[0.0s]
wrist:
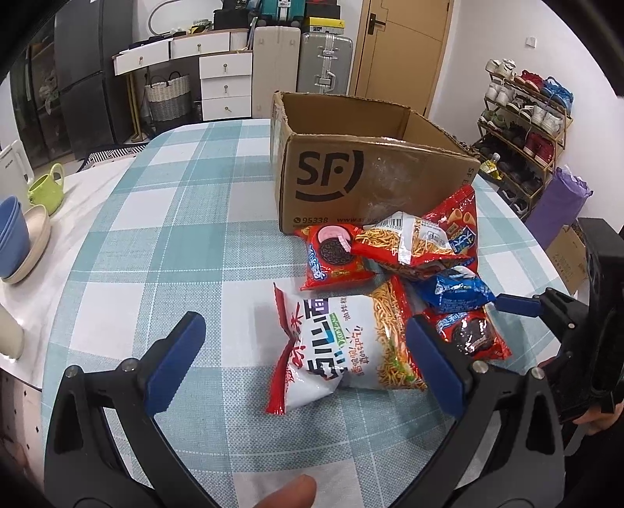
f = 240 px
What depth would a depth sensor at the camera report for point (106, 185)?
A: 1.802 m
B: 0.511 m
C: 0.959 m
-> B
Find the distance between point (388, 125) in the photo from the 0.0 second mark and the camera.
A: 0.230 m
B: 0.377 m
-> B
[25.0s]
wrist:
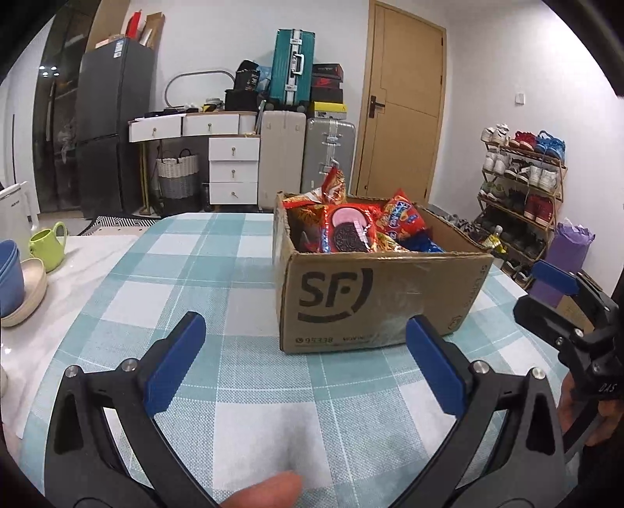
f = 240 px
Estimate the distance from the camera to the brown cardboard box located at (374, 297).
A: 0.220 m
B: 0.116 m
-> A
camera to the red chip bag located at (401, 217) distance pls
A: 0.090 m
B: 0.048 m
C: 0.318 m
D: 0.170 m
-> C
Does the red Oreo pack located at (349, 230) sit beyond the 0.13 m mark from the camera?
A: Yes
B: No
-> A
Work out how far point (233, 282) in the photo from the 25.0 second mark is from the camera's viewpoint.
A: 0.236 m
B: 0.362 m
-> B
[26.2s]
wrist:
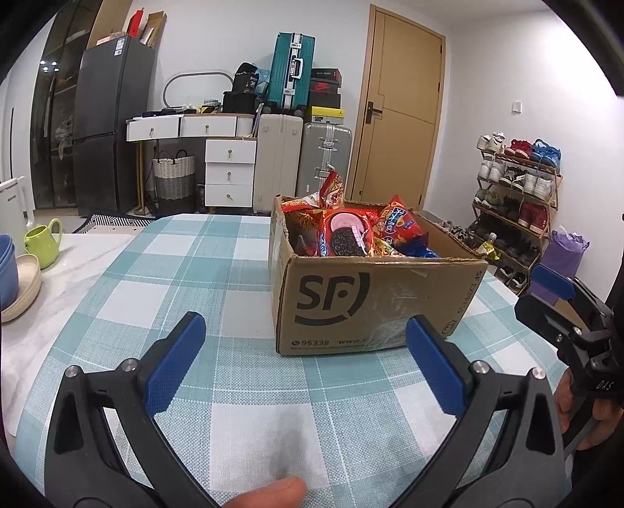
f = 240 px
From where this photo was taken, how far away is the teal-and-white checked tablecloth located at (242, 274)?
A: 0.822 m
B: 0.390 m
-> B
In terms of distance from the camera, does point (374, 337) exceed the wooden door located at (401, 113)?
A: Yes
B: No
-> B
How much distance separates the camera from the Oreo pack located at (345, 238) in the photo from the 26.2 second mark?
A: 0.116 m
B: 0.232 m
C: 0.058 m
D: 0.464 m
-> B
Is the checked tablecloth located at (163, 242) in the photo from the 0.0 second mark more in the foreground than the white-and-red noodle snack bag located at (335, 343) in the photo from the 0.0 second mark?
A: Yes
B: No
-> B
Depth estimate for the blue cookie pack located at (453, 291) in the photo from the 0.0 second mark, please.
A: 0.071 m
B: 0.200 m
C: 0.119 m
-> B
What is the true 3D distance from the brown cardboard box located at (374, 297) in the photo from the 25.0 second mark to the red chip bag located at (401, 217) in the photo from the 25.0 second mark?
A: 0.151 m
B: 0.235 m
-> A
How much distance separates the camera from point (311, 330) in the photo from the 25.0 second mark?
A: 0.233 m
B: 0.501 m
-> A
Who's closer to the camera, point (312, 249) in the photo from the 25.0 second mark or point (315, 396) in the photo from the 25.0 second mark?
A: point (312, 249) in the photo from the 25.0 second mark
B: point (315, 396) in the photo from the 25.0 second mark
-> B
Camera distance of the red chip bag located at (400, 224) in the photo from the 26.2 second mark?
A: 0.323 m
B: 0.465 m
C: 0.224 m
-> A
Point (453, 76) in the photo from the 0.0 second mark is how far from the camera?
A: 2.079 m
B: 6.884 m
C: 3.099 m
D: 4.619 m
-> A
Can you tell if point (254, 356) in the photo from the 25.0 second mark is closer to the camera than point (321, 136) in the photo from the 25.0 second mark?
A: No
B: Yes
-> B
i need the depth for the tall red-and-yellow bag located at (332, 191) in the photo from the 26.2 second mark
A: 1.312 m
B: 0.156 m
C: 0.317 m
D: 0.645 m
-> C
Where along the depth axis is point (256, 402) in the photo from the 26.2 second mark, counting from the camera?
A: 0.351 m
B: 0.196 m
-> B
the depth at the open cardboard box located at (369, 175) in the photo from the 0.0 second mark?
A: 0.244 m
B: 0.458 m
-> A
